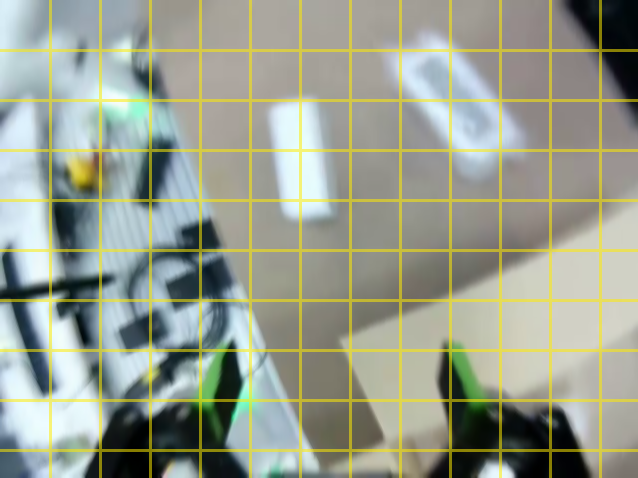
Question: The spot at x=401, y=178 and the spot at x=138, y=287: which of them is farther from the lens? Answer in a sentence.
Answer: It would be the spot at x=138, y=287.

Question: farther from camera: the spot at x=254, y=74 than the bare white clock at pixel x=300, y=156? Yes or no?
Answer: yes

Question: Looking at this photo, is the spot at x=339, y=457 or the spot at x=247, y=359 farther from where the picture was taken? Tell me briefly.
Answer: Looks like the spot at x=247, y=359.

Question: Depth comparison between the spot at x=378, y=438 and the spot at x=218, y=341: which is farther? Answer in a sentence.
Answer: The spot at x=218, y=341 is deeper.

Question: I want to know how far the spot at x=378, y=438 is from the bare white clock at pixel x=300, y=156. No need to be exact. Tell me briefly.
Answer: About 374mm apart.

